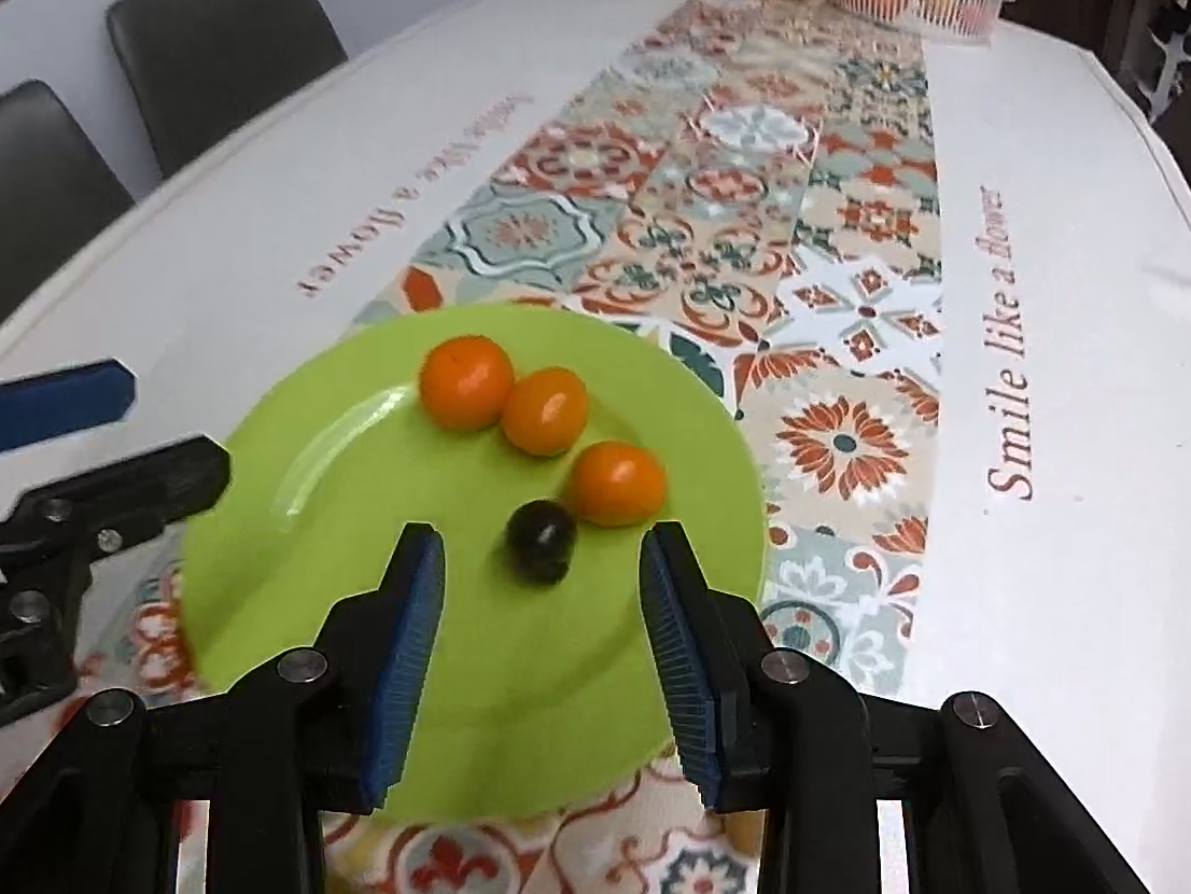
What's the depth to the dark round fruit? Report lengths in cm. about 21.6 cm
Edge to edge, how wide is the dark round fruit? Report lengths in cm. about 2.3 cm
